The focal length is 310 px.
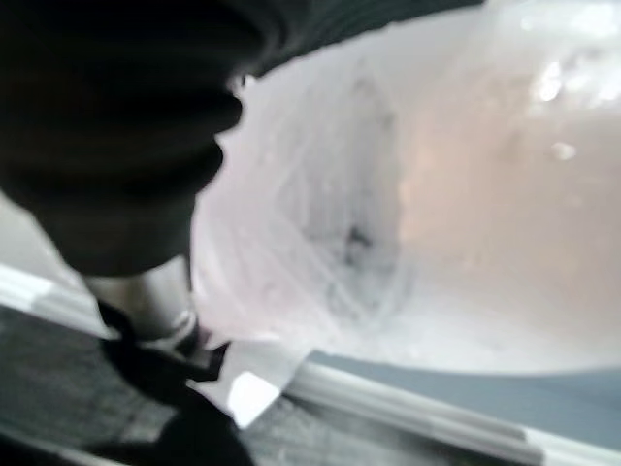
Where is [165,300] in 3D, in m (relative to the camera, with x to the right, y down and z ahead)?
(-0.042, 0.017, 0.099)

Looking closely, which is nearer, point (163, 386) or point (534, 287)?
point (163, 386)

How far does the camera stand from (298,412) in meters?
0.124

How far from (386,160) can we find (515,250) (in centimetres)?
7.6

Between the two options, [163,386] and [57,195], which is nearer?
[57,195]

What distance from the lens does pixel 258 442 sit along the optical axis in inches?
3.74

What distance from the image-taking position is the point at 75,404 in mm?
99

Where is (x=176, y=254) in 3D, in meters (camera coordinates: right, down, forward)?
(-0.038, 0.002, 0.096)

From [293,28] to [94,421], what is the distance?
0.132 m

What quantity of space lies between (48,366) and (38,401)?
0.059m

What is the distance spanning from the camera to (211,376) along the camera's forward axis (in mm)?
105

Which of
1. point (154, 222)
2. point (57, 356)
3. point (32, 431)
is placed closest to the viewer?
point (154, 222)

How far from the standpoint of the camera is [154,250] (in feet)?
0.294

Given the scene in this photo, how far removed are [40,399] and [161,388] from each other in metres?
0.082

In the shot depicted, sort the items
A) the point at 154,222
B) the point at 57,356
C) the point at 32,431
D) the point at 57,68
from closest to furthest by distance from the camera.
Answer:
the point at 57,68 → the point at 154,222 → the point at 57,356 → the point at 32,431

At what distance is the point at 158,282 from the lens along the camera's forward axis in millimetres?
96

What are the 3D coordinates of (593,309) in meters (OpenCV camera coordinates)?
(0.147, 0.030, 0.151)

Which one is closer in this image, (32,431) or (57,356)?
(57,356)

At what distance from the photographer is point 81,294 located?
4.44 inches

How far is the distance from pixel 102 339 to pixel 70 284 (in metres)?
0.070

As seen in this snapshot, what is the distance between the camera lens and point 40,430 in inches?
5.00

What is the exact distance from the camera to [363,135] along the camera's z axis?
0.497 ft
